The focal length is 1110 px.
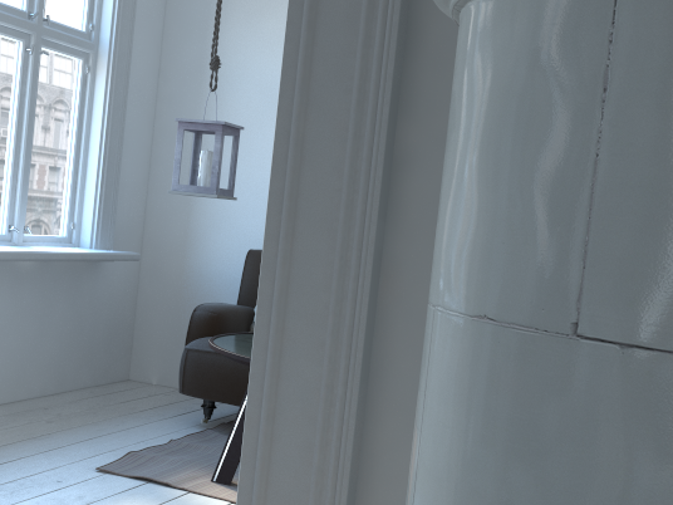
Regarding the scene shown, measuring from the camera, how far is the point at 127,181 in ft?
19.8

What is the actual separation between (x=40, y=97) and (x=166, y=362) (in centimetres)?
171

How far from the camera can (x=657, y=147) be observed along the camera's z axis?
0.92m

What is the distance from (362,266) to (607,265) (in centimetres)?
67

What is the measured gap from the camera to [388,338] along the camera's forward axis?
64.3 inches

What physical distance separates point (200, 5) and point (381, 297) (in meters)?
4.80

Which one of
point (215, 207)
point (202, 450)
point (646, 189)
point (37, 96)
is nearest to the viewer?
point (646, 189)

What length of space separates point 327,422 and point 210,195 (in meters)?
3.08

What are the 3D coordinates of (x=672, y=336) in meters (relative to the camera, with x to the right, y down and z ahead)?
(0.26, 0.07, 0.91)

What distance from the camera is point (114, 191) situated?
5.79 metres

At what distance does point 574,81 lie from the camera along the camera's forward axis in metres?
0.97

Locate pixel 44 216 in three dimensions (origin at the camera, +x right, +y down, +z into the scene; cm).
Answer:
(-145, -18, 545)

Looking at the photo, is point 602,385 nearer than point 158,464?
Yes

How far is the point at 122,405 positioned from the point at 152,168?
1.45m

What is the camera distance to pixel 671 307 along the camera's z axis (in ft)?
2.98

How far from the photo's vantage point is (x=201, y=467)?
4.32m

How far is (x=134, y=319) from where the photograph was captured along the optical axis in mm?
6267

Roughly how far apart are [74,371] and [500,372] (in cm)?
496

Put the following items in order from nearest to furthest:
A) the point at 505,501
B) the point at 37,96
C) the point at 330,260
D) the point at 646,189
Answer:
the point at 646,189
the point at 505,501
the point at 330,260
the point at 37,96

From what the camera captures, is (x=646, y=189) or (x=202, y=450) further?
(x=202, y=450)

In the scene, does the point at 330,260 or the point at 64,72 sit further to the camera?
the point at 64,72

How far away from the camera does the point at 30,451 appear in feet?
14.0

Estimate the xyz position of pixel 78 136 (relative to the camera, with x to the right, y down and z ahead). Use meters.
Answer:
(-1.32, -0.60, 5.62)
